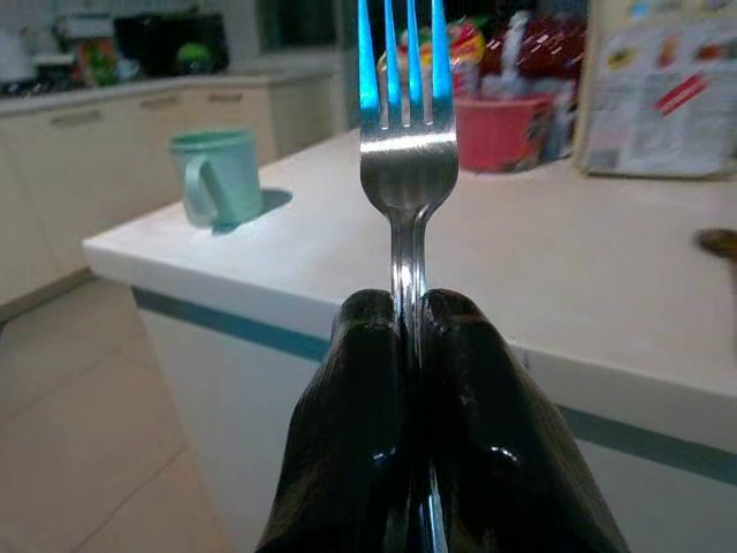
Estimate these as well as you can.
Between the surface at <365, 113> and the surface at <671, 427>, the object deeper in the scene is the surface at <671, 427>.
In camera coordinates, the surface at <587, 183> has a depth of 50.2 cm.
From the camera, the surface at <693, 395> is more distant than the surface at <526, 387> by 15.9 cm.
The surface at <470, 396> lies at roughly 6.2 cm from the camera.
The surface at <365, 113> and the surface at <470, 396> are 8.5 cm apart.
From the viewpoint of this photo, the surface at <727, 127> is 44.8 cm away.
